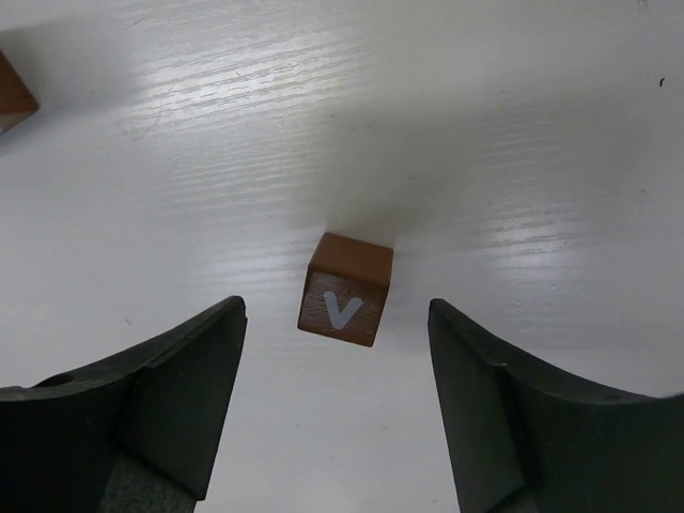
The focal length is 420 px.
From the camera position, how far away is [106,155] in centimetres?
17.1

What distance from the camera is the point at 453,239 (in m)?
0.166

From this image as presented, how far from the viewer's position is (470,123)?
14.6 centimetres

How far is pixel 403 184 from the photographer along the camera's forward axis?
15.9 cm

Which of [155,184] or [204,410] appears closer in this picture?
[204,410]

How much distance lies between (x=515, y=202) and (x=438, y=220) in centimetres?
2.9

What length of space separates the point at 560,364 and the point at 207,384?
151 millimetres

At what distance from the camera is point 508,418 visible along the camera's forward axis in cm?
7.2

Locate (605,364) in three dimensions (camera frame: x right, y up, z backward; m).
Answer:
(0.111, -0.049, -0.182)

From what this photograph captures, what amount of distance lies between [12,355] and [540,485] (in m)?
0.275

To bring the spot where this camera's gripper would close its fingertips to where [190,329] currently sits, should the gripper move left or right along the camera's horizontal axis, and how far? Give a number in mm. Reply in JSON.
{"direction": "left", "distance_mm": 36}

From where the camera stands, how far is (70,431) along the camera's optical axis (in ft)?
0.190

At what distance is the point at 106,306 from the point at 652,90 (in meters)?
0.243

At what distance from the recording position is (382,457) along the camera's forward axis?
0.227 metres

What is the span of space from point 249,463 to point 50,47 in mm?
225

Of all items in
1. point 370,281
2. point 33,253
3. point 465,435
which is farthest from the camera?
point 33,253

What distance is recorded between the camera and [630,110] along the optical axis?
0.452 ft

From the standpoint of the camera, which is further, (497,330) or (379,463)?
(379,463)

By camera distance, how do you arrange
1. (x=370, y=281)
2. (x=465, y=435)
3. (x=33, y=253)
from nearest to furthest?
1. (x=465, y=435)
2. (x=370, y=281)
3. (x=33, y=253)

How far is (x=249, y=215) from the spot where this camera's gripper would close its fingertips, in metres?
0.056

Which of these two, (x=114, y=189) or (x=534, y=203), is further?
(x=114, y=189)

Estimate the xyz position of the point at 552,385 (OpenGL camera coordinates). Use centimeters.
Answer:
(3.6, -2.3, -7.4)

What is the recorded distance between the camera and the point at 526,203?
156 millimetres

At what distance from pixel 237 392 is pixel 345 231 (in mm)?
111

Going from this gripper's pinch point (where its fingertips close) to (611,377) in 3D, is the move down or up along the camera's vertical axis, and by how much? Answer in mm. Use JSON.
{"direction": "down", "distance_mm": 36}

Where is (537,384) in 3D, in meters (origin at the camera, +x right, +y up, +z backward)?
(0.033, -0.023, -0.075)

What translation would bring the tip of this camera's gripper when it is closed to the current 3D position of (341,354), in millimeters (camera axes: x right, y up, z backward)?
(1, -29, -50)
